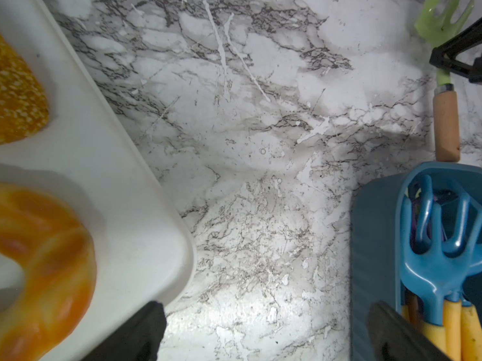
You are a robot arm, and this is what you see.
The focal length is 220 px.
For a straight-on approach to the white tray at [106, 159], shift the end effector 0.111 m left and 0.036 m up.
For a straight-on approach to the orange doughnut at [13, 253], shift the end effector 0.138 m left and 0.005 m up.
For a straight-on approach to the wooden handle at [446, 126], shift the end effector 0.194 m right and 0.041 m up.
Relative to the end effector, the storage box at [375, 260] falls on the right.
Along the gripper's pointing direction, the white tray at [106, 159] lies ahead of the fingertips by 0.084 m.
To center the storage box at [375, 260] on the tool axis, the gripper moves 0.100 m right and 0.051 m down.
